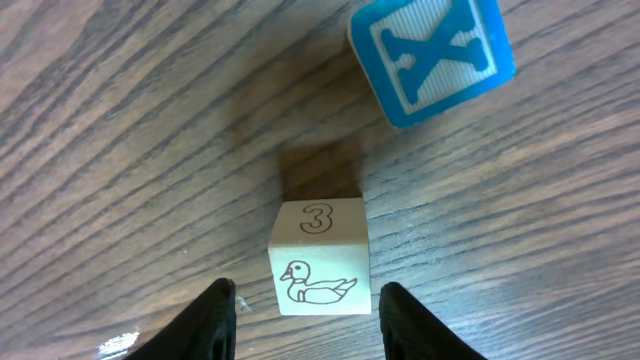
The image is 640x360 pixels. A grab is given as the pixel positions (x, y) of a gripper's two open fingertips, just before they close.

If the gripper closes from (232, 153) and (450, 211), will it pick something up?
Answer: No

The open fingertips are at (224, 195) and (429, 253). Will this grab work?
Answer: Yes

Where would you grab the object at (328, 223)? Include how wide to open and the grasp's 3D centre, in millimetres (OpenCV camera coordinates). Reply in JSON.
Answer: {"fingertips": [[255, 239], [396, 238]], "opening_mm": 52, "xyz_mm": [3, 22, 120]}

